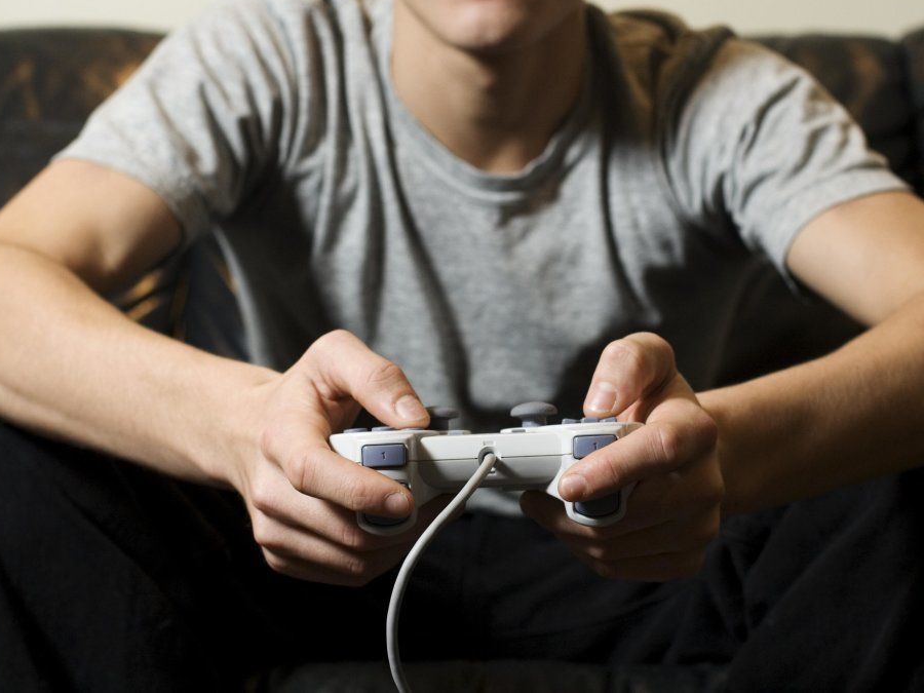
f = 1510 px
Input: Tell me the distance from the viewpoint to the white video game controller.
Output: Maybe 72.3 centimetres.
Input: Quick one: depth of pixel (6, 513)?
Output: It's about 85.3 centimetres away.
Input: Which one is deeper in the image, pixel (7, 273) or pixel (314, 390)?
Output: Pixel (7, 273), it's more distant.
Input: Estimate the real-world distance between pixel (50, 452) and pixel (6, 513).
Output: My estimate is 4.5 centimetres.
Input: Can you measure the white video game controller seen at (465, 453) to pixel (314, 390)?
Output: The distance is about 10.7 centimetres.
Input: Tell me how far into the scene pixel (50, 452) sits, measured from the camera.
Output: The depth is 87.9 centimetres.
